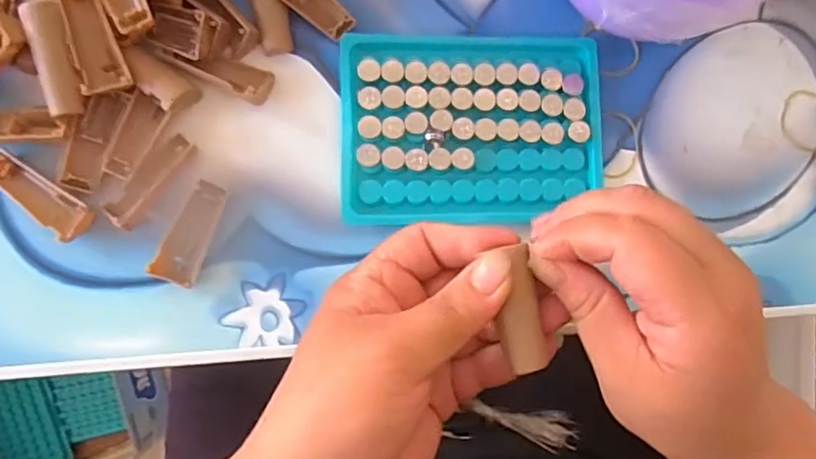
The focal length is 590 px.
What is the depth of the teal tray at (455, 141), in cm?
29.9
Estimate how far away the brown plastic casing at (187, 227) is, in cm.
27.9
